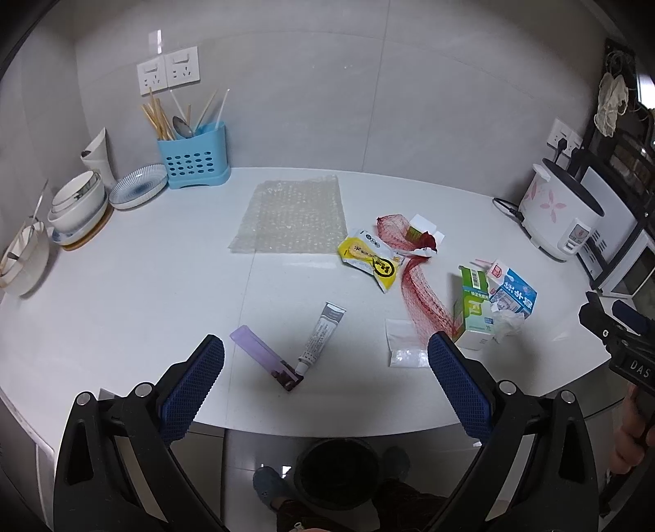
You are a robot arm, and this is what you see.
Prompt: Depth check: which is nearer the camera, the spot at pixel (x=189, y=279) or the spot at pixel (x=295, y=240)?
Response: the spot at pixel (x=189, y=279)

Prompt: depth from camera for the spot at pixel (x=159, y=368)
I need it in cm.
Response: approx. 25.5 cm

Prompt: How far into the scene is the spot at pixel (x=533, y=202), counting from the camera? I need it in cm.
Response: approx. 45.7 cm

